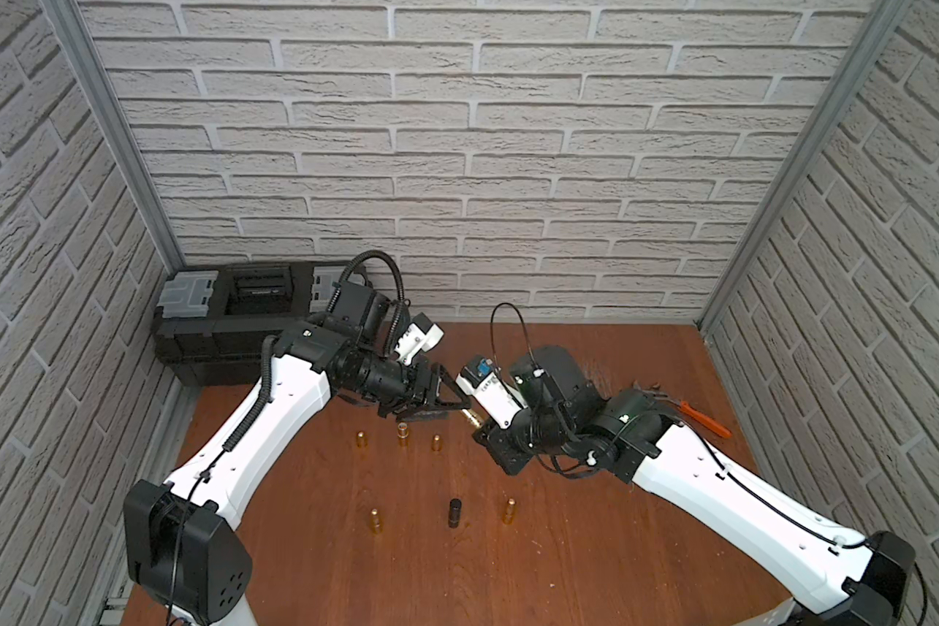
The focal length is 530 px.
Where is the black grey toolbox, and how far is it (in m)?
(234, 310), 1.028 m
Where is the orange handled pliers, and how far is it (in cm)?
(703, 418), 105.5 cm
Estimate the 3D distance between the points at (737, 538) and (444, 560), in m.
0.511
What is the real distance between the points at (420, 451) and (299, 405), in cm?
51.5
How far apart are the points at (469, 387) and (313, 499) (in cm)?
44.4
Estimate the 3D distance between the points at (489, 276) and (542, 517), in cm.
53.5
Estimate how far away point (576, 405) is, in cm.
55.2
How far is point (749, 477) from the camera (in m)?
0.472
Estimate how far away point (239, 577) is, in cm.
49.1
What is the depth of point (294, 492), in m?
0.960
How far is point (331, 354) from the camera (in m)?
0.561
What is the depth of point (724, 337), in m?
1.212
